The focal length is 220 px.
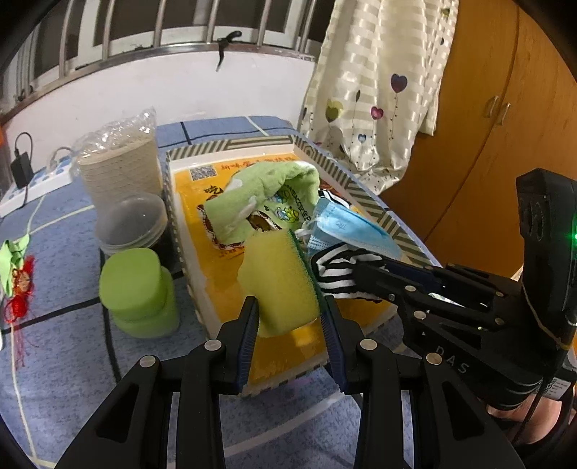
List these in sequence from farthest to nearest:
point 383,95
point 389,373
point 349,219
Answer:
point 383,95 → point 349,219 → point 389,373

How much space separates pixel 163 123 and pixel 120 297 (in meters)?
0.563

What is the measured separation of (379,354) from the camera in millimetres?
70

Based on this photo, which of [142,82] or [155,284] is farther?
[142,82]

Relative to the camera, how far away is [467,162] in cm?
59.5

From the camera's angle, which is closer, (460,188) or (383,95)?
(383,95)

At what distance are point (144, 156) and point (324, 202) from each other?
0.544ft

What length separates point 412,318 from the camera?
93mm

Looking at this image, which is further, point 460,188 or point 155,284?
point 460,188

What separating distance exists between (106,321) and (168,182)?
17.7 cm

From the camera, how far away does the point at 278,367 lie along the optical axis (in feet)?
0.495

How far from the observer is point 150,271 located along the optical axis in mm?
123

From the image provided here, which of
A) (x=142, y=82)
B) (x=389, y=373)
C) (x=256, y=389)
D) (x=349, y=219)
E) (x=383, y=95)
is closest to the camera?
(x=389, y=373)

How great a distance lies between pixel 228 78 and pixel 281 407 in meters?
0.681

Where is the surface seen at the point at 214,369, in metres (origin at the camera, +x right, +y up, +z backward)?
(-0.027, -0.045, -0.068)

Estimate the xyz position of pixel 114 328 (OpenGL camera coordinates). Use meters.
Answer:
(-0.149, -0.071, -0.138)

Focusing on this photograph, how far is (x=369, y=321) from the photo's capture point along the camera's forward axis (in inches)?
7.39

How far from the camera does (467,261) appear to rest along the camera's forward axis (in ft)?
2.309

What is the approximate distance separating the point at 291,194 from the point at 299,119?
22.14 inches

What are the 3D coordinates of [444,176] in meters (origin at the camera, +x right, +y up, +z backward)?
(0.632, 0.277, -0.704)

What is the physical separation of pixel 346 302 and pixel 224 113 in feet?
1.970

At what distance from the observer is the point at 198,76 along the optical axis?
1.386ft

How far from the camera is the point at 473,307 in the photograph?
0.375 feet
